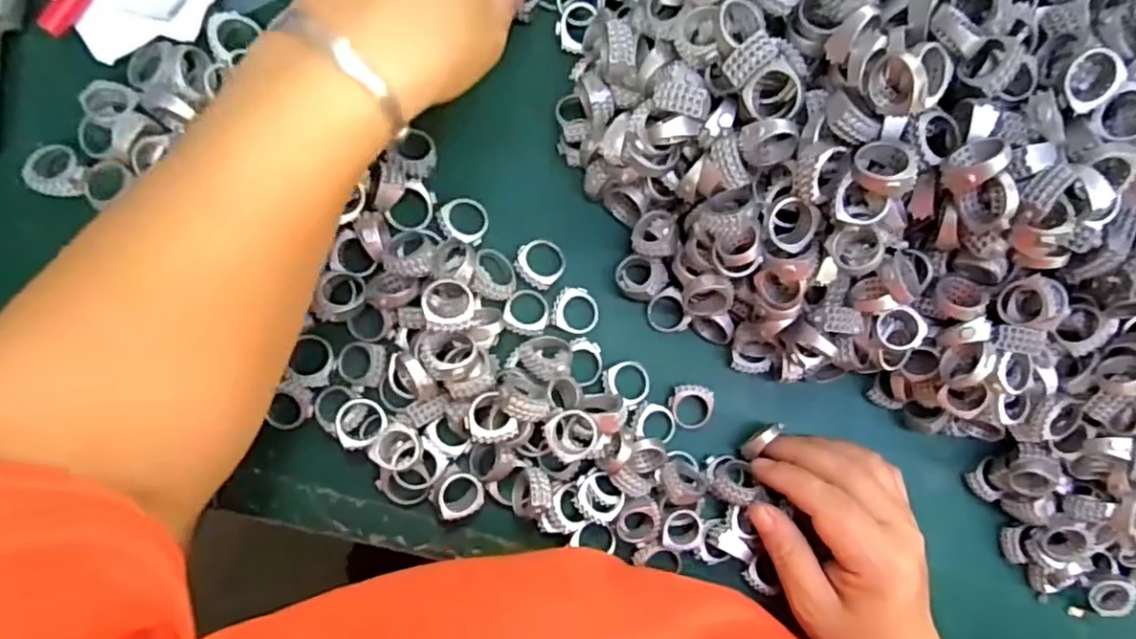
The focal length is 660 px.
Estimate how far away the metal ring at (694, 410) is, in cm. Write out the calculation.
Opposite edges: (667, 405), (715, 405)
Physical size ≈ 2.5 cm
Size in pixels = 715 − 667 = 48 px
Distance = focal length × physical size ÷ size in pixels = 660 × 2.5 ÷ 48 = 34.4 cm
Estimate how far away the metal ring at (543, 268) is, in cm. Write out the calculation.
Opposite edges: (514, 264), (565, 264)
Physical size ≈ 2.6 cm
Size in pixels = 565 − 514 = 51 px
Distance = focal length × physical size ÷ size in pixels = 660 × 2.6 ÷ 51 = 33.6 cm
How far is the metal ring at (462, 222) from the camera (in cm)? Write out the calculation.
Opposite edges: (437, 222), (488, 222)
Physical size ≈ 2.6 cm
Size in pixels = 488 − 437 = 51 px
Distance = focal length × physical size ÷ size in pixels = 660 × 2.6 ÷ 51 = 33.6 cm
